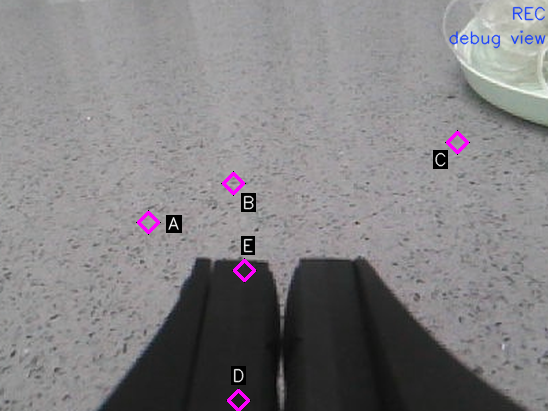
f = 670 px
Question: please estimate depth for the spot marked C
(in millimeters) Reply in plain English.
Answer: Along the camera's viewing axis, the spot marked C is 318mm out.

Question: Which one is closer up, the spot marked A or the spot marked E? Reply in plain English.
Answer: In the depth comparison of the spot marked A and the spot marked E, the closer one is the spot marked E.

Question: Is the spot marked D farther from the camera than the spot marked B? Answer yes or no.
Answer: no

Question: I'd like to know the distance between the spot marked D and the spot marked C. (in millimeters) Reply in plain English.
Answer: The direct distance between the spot marked D and the spot marked C works out to 260mm.

